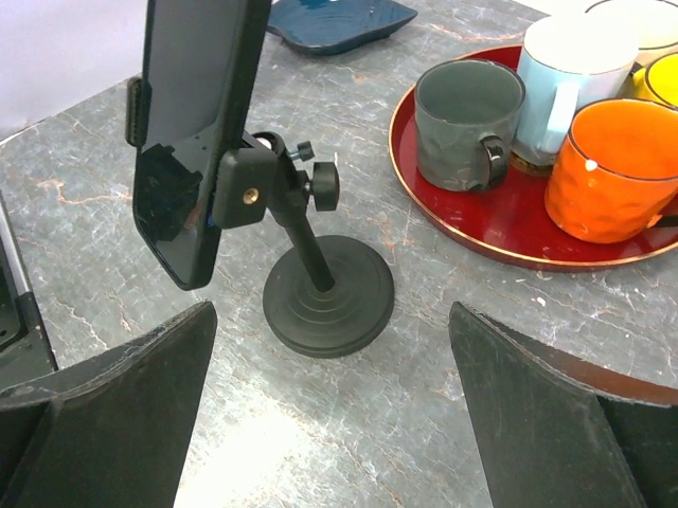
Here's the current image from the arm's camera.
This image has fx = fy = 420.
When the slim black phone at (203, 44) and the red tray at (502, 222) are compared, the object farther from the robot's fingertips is the red tray.
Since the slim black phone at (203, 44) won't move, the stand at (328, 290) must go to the left in the image to meet it.
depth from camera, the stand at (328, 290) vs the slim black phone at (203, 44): farther
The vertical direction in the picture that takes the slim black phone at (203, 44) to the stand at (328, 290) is down.
